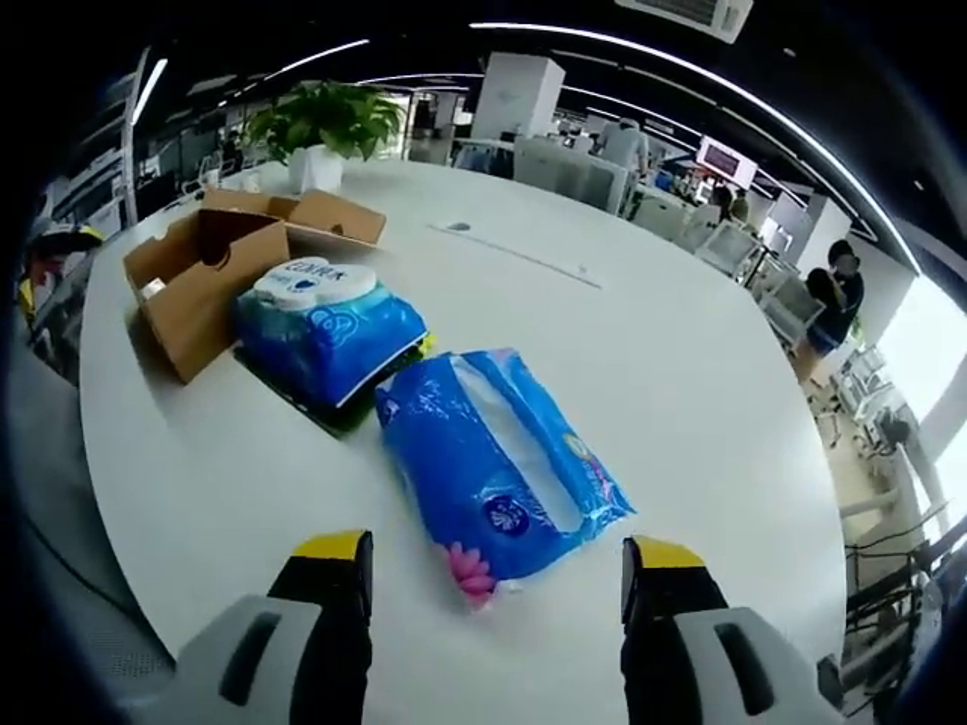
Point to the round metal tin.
The camera can't see the round metal tin from here.
